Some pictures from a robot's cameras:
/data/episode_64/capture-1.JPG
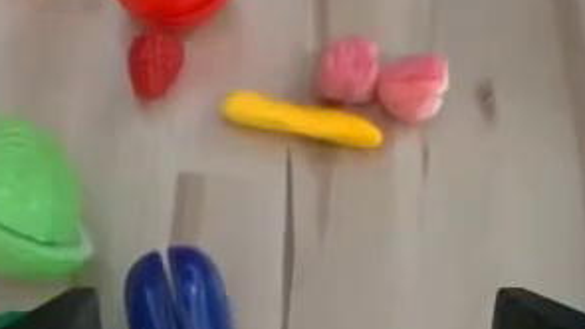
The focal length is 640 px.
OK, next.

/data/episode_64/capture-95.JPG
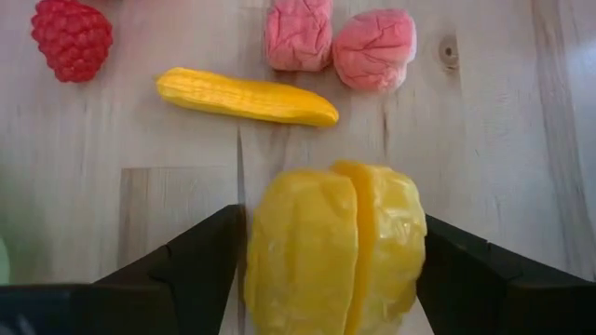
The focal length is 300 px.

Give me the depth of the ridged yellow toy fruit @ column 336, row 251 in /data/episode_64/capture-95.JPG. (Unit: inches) ~2.9 inches
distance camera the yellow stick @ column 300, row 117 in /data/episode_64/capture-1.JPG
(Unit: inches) ~10.2 inches
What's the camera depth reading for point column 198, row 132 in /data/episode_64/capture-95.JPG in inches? ~4.5 inches
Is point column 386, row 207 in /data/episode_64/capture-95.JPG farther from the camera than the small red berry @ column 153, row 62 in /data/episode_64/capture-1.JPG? No
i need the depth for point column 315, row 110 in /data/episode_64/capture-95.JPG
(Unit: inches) ~4.2 inches
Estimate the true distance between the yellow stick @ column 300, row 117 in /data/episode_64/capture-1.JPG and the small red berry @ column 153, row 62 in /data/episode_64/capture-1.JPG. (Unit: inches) ~2.5 inches
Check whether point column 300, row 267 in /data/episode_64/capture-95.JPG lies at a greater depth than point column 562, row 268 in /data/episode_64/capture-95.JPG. No
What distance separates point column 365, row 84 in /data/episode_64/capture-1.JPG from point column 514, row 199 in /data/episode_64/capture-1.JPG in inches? ~2.9 inches
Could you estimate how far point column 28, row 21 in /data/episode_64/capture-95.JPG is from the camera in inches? ~4.6 inches
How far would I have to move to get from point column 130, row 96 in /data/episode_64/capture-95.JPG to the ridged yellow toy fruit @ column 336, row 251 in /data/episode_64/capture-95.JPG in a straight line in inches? ~3.8 inches
